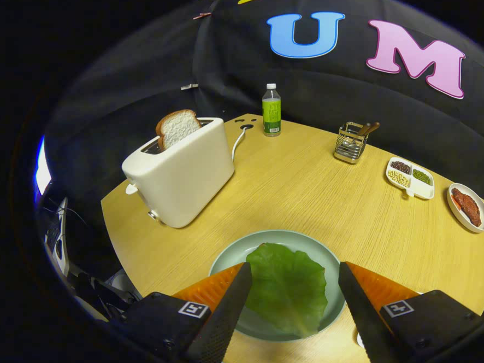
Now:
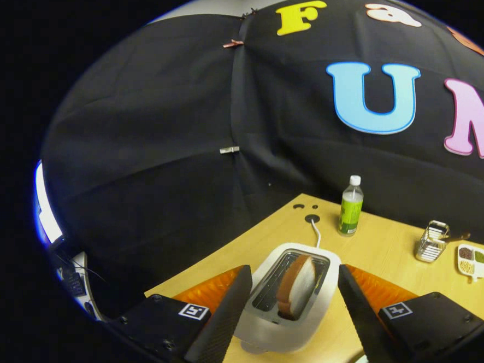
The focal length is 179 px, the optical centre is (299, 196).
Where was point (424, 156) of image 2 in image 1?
[347, 73]
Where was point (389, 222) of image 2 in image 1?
[318, 132]
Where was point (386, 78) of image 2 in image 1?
[313, 21]
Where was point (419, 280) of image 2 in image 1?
[333, 176]
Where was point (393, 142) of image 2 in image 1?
[318, 64]
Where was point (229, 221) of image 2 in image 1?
hidden
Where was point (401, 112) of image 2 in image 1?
[323, 42]
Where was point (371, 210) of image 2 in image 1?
[304, 124]
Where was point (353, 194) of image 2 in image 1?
[270, 96]
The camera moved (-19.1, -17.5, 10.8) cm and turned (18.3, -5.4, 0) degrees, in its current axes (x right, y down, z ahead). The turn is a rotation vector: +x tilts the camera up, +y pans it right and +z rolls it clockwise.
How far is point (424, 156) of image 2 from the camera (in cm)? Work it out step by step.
Same point in image 1: (347, 73)
Lens distortion: too large to triangulate
Depth ≈ 46.7 cm
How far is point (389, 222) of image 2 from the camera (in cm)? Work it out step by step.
Same point in image 1: (318, 132)
Lens distortion: too large to triangulate
Depth ≈ 59.1 cm
